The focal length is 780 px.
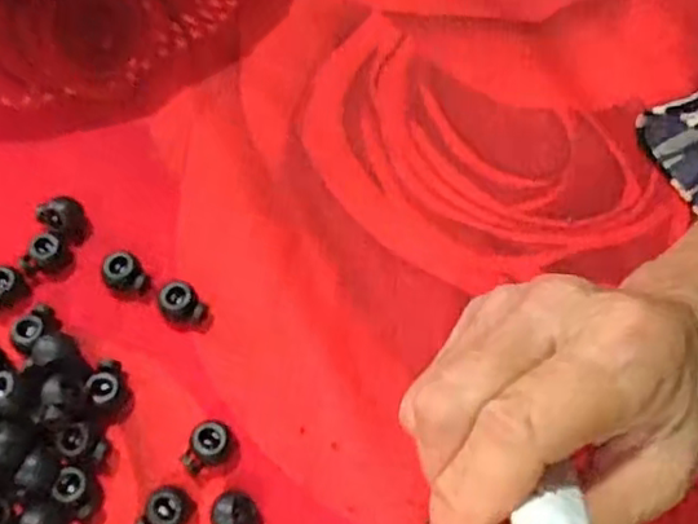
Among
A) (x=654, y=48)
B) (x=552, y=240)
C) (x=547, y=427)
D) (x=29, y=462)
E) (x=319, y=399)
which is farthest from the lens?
(x=654, y=48)

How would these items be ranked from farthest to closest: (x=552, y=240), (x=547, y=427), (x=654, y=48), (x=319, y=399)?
(x=654, y=48) → (x=552, y=240) → (x=319, y=399) → (x=547, y=427)

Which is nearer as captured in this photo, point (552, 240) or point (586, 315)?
point (586, 315)

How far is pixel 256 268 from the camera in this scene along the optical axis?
0.313 metres

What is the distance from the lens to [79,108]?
34.4 centimetres

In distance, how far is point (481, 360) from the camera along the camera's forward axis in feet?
0.657

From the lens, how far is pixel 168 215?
1.048 ft

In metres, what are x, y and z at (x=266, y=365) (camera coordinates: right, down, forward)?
(-0.031, 0.039, 0.295)

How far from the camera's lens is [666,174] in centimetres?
33.9

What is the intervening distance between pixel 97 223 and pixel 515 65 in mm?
201

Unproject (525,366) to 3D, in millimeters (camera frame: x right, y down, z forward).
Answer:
(45, 27, 200)

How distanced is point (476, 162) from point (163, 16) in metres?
0.163

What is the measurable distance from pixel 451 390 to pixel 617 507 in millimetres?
54

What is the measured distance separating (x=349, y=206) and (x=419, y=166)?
3.7 centimetres

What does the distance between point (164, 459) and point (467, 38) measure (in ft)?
0.751

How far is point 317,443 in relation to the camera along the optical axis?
11.12 inches

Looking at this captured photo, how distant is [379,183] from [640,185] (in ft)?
0.364

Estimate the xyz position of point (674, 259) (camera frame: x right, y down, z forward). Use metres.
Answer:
(0.110, -0.001, 0.268)

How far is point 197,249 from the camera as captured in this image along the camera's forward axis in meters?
0.316

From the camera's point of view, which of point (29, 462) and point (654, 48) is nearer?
point (29, 462)

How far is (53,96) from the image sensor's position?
34.8 cm

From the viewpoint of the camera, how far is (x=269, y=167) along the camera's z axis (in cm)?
33.6

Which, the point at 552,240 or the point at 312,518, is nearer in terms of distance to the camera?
the point at 312,518
